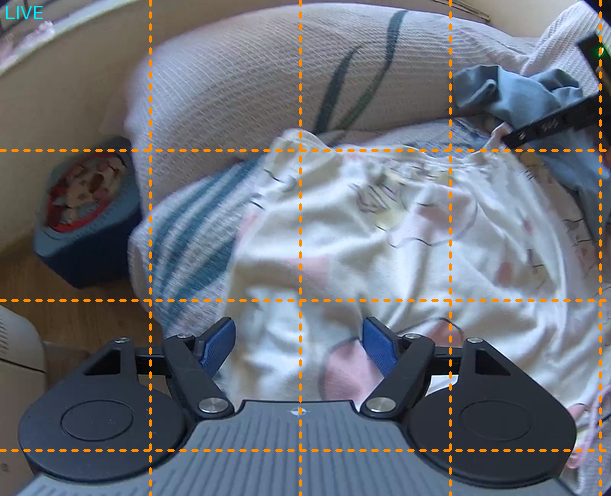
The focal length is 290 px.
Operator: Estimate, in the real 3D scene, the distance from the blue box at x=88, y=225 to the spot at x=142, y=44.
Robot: 34.8 centimeters
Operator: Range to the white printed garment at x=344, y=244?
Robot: 17.6 centimeters
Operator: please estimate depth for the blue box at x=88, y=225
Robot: 38.8 centimeters
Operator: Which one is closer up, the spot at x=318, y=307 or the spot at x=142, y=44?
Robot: The spot at x=318, y=307
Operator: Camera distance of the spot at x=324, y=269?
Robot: 16.7 centimeters
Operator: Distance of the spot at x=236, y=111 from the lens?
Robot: 24.4 centimeters
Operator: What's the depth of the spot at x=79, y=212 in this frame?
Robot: 40.1 centimeters
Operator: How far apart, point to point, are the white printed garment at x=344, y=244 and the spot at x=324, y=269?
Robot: 2.2 centimeters
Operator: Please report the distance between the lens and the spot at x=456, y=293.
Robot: 15.7 centimeters
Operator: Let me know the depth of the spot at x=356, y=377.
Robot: 13.9 centimeters
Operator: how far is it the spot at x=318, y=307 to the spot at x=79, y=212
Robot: 48.5 centimeters
